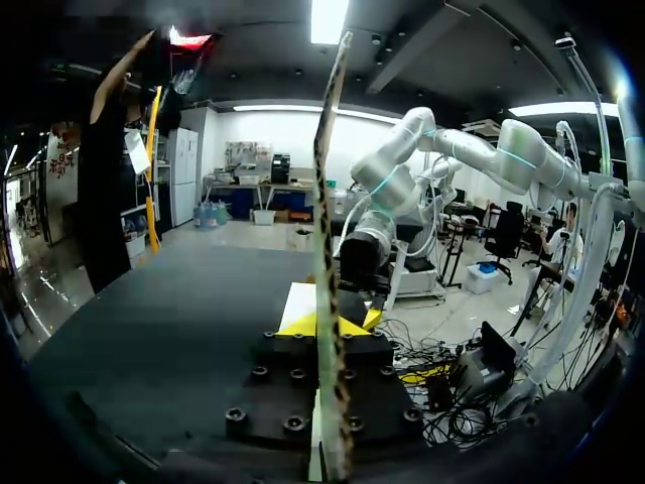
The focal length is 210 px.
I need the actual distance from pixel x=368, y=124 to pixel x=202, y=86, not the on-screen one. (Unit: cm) 418.9
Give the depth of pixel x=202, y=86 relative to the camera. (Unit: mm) 3507
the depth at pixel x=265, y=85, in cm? 374.3
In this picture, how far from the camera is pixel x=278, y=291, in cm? 48.1
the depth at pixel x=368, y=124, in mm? 4506
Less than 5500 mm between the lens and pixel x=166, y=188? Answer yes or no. yes
